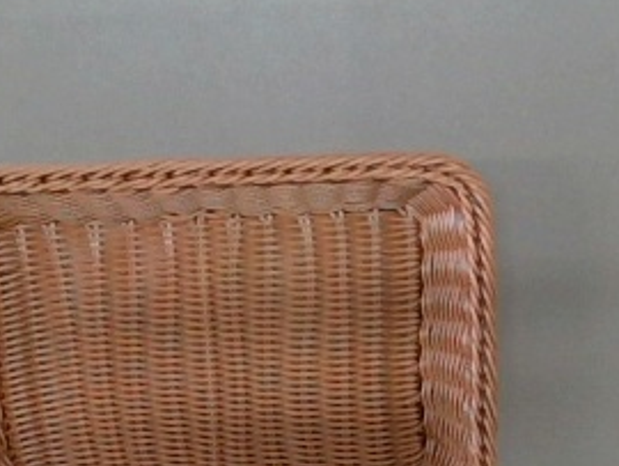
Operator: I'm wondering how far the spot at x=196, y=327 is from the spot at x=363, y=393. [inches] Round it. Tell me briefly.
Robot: 4 inches or so.
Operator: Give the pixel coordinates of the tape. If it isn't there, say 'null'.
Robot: null
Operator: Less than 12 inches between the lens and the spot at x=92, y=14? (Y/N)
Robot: N
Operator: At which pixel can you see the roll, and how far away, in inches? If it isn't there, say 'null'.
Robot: null
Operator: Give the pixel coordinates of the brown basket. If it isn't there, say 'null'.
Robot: x=475, y=366
